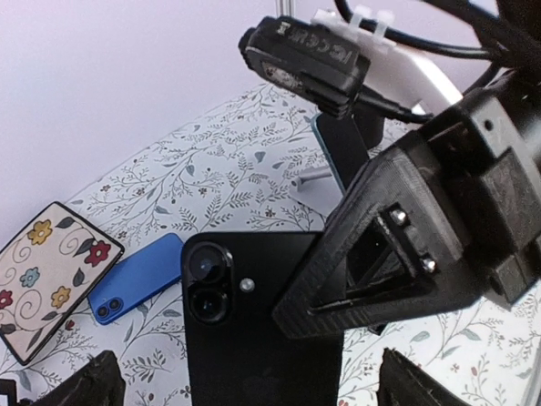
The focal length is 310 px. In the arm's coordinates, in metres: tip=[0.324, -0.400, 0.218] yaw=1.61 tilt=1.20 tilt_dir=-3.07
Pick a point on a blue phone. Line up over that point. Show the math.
Blue phone: pixel (151, 270)
Going straight down, the gripper lands at: (257, 394)
Gap right in the picture: about -0.139 m
Gap up in the picture: about 0.178 m
Picture right, in the arm's axes = (cos(yaw), sin(yaw)) = (cos(1.61), sin(1.61)) = (-0.039, 0.999)
Picture up, in the arm's axes = (-sin(yaw), cos(yaw)) = (-0.999, -0.039)
Move = gap right * picture right + gap up * picture up = -0.139 * (-0.039, 0.999) + 0.178 * (-0.999, -0.039) = (-0.172, -0.146) m
New position = tip + move = (0.324, -0.400) + (-0.172, -0.146) = (0.152, -0.546) m
Length of the move = sqrt((-0.172)^2 + (-0.146)^2) = 0.226 m
Lined up before moving (within 0.02 m)? 0.226 >= 0.02, so no
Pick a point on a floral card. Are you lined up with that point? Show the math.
Floral card: pixel (47, 268)
Going straight down, the gripper lands at: (257, 394)
Gap right in the picture: about -0.309 m
Gap up in the picture: about 0.177 m
Picture right, in the arm's axes = (cos(yaw), sin(yaw)) = (cos(1.61), sin(1.61)) = (-0.039, 0.999)
Picture up, in the arm's axes = (-sin(yaw), cos(yaw)) = (-0.999, -0.039)
Move = gap right * picture right + gap up * picture up = -0.309 * (-0.039, 0.999) + 0.177 * (-0.999, -0.039) = (-0.165, -0.316) m
New position = tip + move = (0.324, -0.400) + (-0.165, -0.316) = (0.159, -0.716) m
Length of the move = sqrt((-0.165)^2 + (-0.316)^2) = 0.356 m
Lined up (within 0.02 m)? 0.356 >= 0.02, so no
